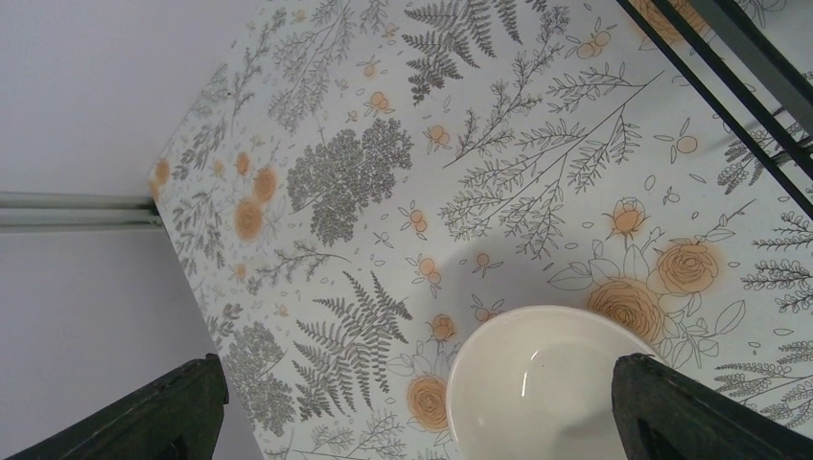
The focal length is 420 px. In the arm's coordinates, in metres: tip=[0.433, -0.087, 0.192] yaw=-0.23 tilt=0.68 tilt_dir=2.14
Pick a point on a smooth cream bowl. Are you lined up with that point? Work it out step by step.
Smooth cream bowl: at (545, 383)
Spot straight below the gripper: (567, 288)
Offset right in the image ≈ -0.011 m
Offset up in the image ≈ -0.057 m
Image right, in the arm's axes = (cos(yaw), sin(yaw)) = (cos(-0.23), sin(-0.23)) = (0.974, -0.228)
Image up, in the arm's axes = (-sin(yaw), cos(yaw)) = (0.228, 0.974)
Move = offset right * image right + offset up * image up = -0.011 * (0.974, -0.228) + (-0.057) * (0.228, 0.974) = (-0.024, -0.053) m
Goal = tip + move = (0.433, -0.087) + (-0.024, -0.053) = (0.409, -0.140) m
Distance to move = sqrt((-0.024)^2 + (-0.053)^2) = 0.058 m
Lined up (within 0.02 m)? 0.058 >= 0.02, so no
